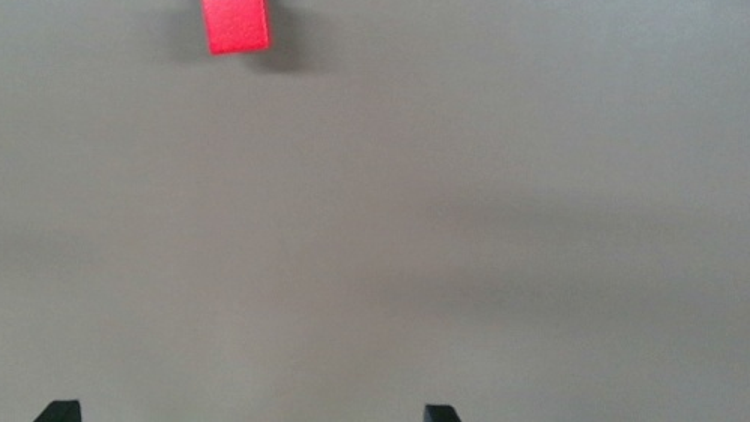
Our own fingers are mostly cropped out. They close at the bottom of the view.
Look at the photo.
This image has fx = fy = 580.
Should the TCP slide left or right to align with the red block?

left

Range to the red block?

49.6 cm

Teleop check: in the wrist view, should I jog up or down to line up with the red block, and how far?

up by 18.8 cm

